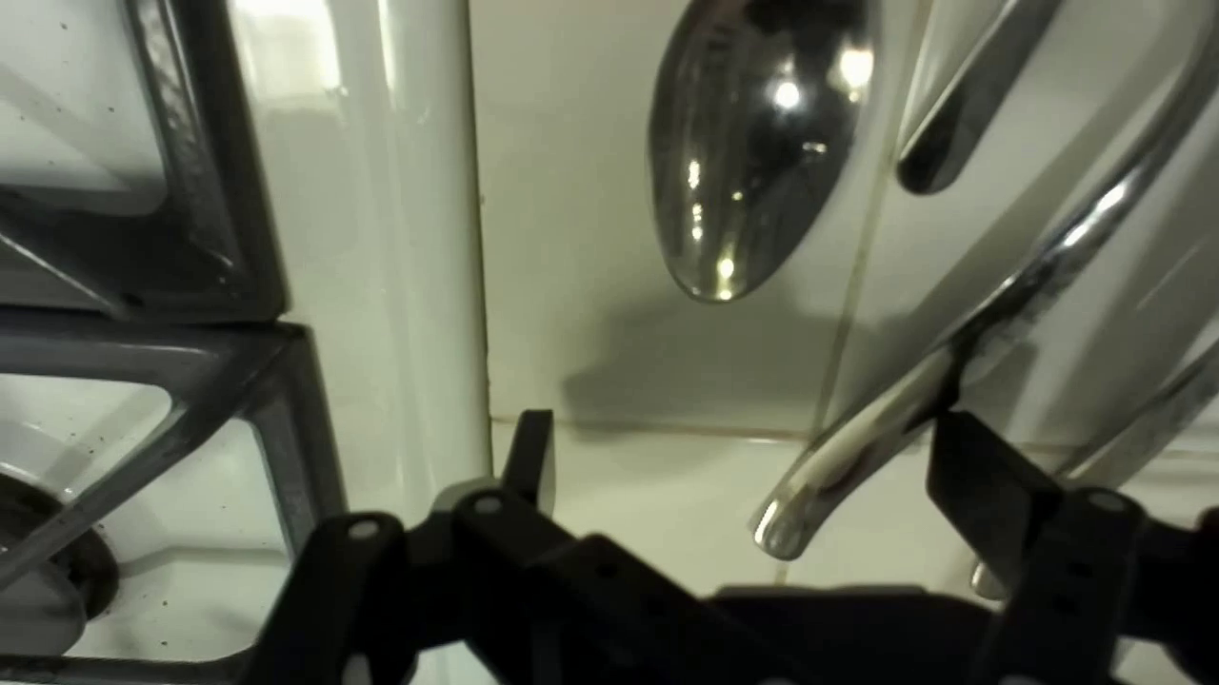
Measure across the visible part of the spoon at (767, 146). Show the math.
True size ≈ 3.4 cm
Edges: (649, 125), (845, 161)
Apparent size = √((845 − 649)² + (161 − 125)²) = 199 px
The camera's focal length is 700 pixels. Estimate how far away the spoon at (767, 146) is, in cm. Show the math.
Distance = focal length × true size ÷ apparent size = 700 × 3.4 ÷ 199 = 12.0 cm
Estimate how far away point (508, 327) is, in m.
0.158
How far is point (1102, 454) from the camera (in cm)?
16.6
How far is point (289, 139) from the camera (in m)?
0.140
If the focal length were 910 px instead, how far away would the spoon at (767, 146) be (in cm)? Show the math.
Distance = focal length × true size ÷ apparent size = 910 × 3.4 ÷ 199 = 15.5 cm
